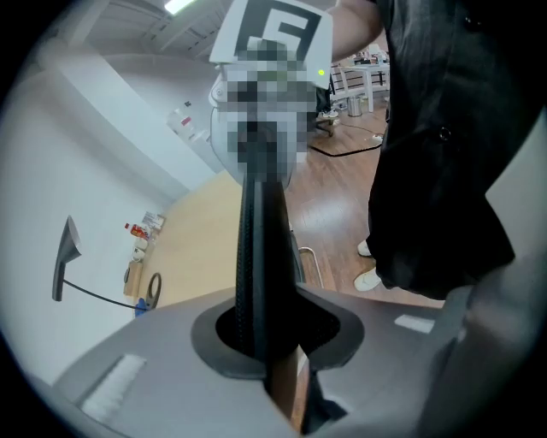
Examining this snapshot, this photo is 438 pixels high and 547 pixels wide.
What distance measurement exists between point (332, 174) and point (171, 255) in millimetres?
1454

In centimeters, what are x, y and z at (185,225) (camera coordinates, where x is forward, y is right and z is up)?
(55.3, -42.4, -3.9)

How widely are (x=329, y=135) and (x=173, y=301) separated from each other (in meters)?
2.235

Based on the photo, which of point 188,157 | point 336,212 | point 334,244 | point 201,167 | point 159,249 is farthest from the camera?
point 201,167

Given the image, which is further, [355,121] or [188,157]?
[355,121]

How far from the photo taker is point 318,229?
1031 millimetres

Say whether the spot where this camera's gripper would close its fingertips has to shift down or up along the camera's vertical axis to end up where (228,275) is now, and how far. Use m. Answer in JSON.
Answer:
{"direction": "down", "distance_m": 0.106}

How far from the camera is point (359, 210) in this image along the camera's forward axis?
0.953 metres

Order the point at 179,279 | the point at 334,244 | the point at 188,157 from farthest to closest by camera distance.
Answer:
the point at 188,157, the point at 334,244, the point at 179,279

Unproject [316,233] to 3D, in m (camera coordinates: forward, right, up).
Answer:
(1.021, 0.361, -0.137)

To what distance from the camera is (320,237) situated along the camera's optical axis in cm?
99.4

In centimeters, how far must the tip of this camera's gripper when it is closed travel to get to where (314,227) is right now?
100.5

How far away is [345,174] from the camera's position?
1.162 m

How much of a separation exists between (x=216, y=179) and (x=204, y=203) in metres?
0.152

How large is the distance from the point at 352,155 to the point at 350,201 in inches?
25.24

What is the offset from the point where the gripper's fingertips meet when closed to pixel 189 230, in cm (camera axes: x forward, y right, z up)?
(40.8, -38.6, -0.6)

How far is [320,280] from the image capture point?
0.846 m

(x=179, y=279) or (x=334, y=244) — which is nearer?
(x=179, y=279)

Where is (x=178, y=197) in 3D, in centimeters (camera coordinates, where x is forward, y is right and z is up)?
(113.1, -97.2, 20.8)

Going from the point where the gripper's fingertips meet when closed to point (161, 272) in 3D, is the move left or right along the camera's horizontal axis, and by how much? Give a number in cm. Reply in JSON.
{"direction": "left", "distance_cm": 55.6}

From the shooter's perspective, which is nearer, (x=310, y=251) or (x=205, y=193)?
(x=205, y=193)

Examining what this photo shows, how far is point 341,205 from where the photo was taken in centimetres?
103.9

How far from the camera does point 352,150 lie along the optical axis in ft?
4.144

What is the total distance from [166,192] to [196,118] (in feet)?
5.074

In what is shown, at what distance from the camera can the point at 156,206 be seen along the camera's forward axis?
3.142ft

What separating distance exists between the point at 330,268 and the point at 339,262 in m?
0.082

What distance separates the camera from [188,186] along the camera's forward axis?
43.21 inches
